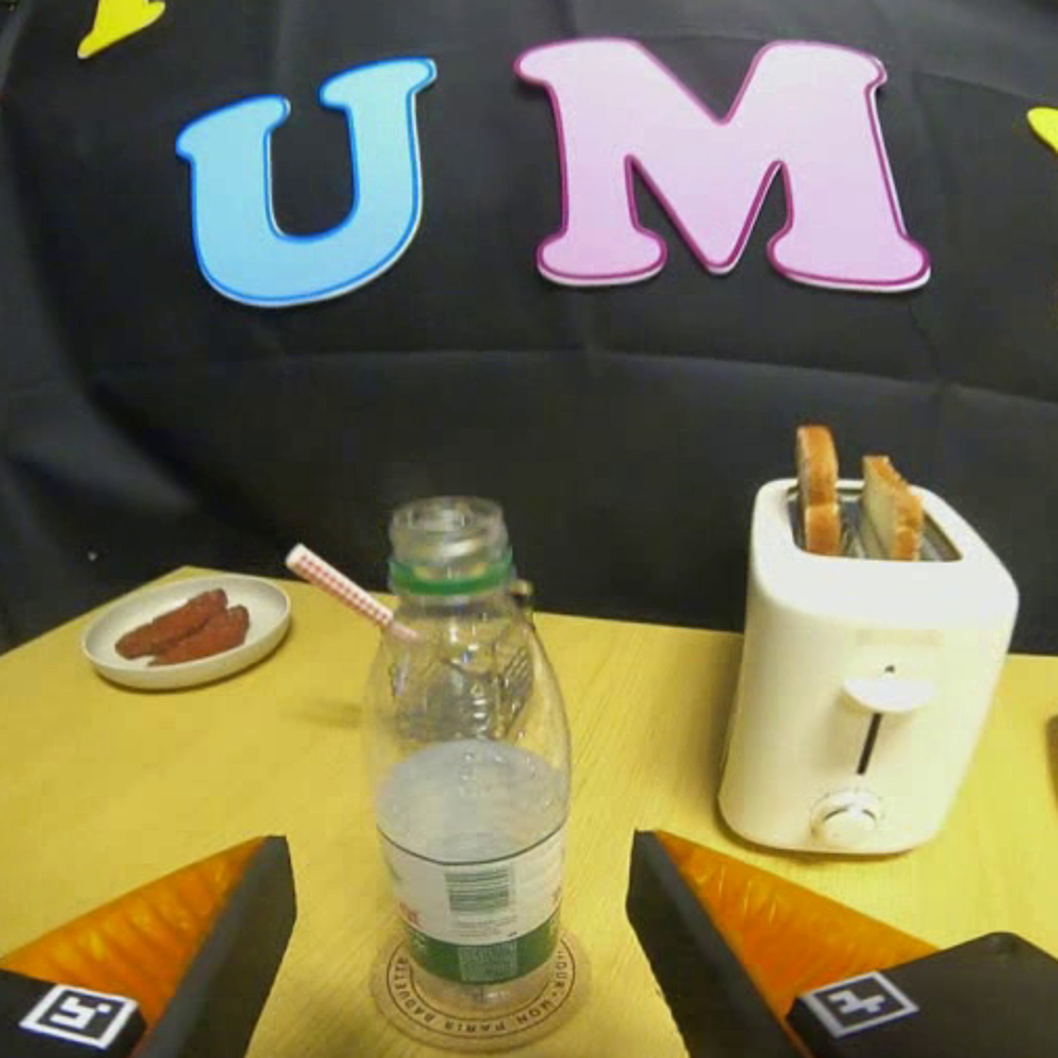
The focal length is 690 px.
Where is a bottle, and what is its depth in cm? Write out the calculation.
Location: (467, 741)
Edges: (368, 770), (567, 741)
Apparent span = sqrt((567 - 368)**2 + (770 - 741)**2) = 201 px
True span ~ 5.0 cm
Distance from the camera = focal length * true span / apparent span = 690 * 5.0 / 201 = 17.2 cm
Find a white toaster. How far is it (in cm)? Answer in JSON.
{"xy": [875, 636], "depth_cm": 23.3}
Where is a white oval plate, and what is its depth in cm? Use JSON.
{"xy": [270, 611], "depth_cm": 61.2}
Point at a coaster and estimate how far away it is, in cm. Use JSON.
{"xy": [429, 1019], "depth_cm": 20.6}
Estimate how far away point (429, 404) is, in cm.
64.8
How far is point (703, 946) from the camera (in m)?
0.092
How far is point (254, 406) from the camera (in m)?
0.737
